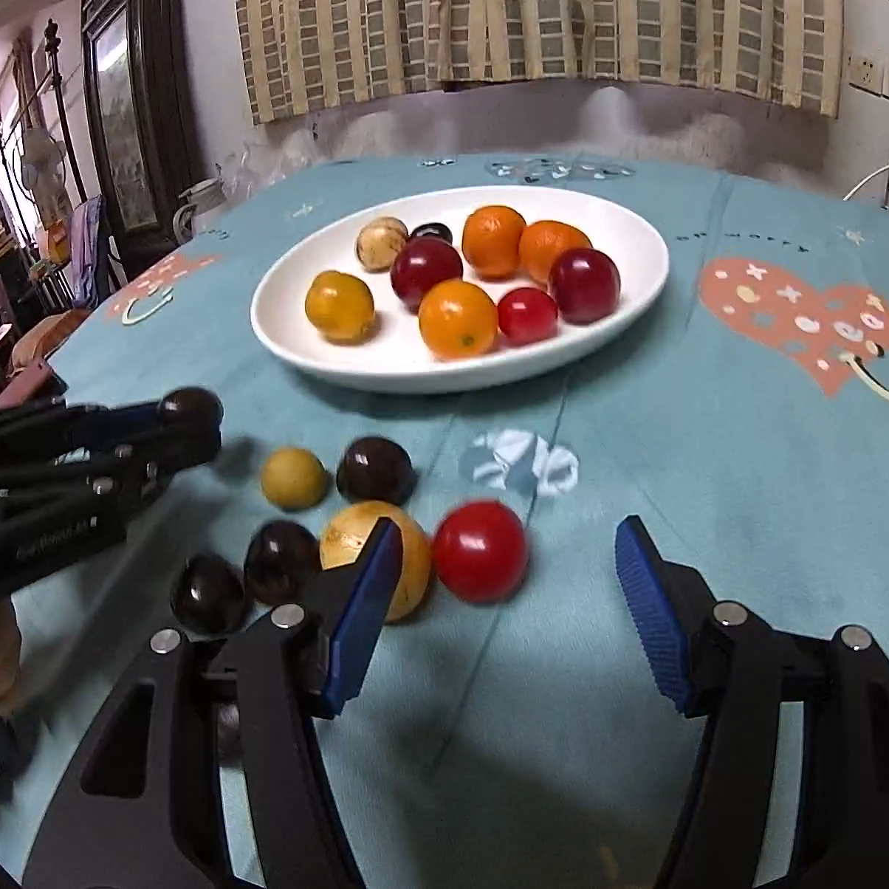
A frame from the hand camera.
How far off is the white plate from whoever took this picture? Roughly is fine. Don't use digits.
seventeen centimetres
How broad is the red tomato at (478,543)? Roughly is fine. Don't use digits.
three centimetres
Please estimate how far the wrinkled dark fruit at (281,560) lies from the white plate at (396,373). Roughly is fine. Don't use digits.
eight centimetres
